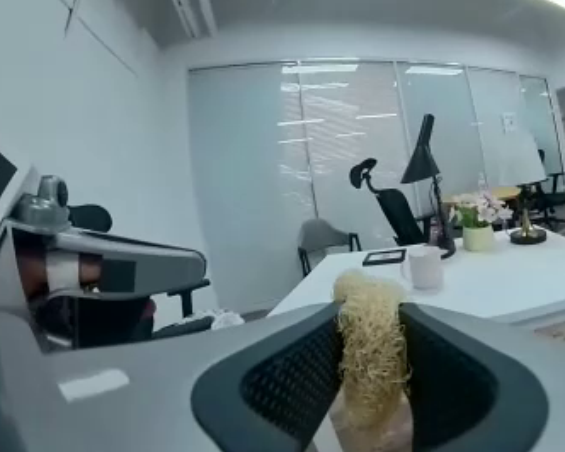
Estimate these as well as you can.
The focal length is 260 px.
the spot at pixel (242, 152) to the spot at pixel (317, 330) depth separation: 2.32m.
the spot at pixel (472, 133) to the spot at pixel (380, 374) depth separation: 2.18m.
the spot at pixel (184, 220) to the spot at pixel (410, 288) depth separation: 1.81m.
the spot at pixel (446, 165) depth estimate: 2.33m.
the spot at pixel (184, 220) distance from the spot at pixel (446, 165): 2.68m.
